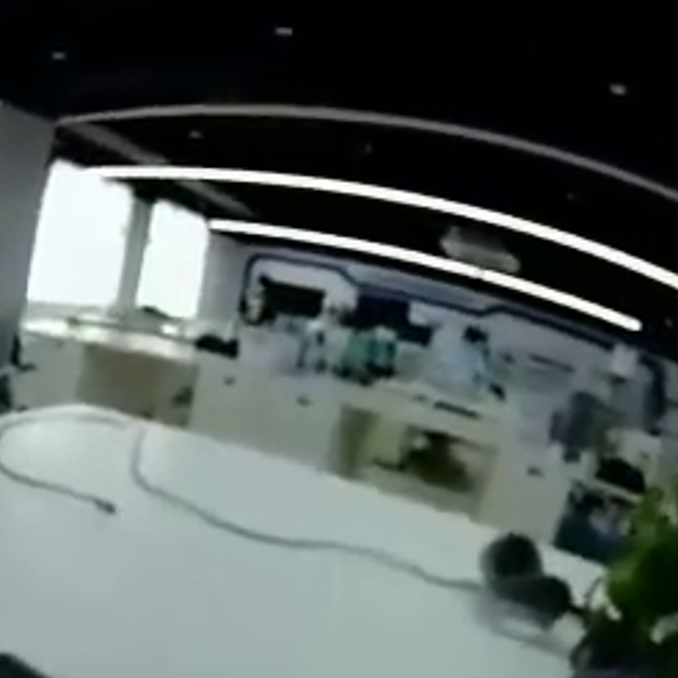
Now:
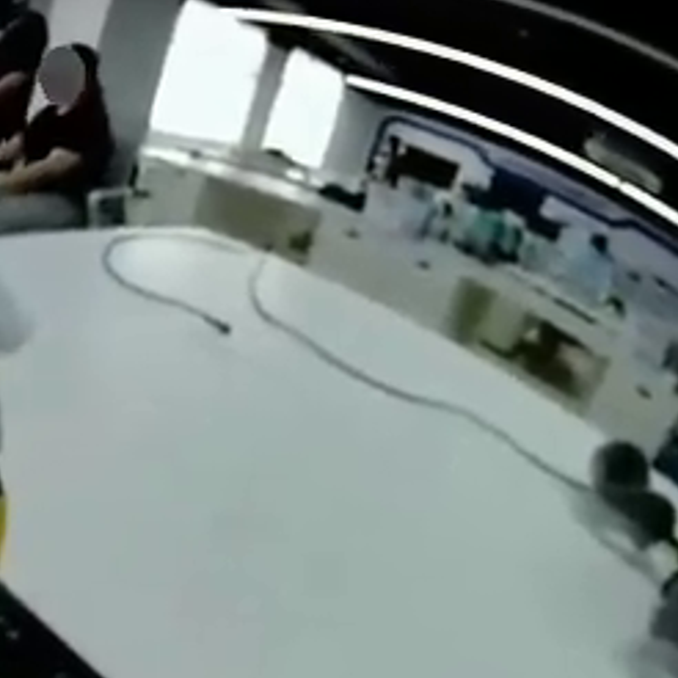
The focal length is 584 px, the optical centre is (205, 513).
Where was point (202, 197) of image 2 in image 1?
[83, 367]
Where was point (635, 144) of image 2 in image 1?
[487, 231]
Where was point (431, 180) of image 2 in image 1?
[300, 312]
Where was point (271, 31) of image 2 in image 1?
[135, 186]
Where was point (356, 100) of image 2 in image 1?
[221, 244]
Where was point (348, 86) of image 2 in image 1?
[212, 231]
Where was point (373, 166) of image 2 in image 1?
[246, 309]
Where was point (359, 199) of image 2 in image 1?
[233, 345]
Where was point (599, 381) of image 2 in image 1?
[490, 472]
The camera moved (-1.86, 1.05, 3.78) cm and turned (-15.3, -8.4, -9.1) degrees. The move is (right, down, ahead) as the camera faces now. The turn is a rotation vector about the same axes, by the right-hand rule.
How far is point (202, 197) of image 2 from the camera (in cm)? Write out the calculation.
Match in image 1: (83, 367)
Lens distortion: too large to triangulate
Depth by eye ≈ 280.9 cm
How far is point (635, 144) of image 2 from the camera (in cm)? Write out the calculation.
Match in image 1: (487, 231)
Lens distortion: too large to triangulate
Depth by eye ≈ 288.1 cm
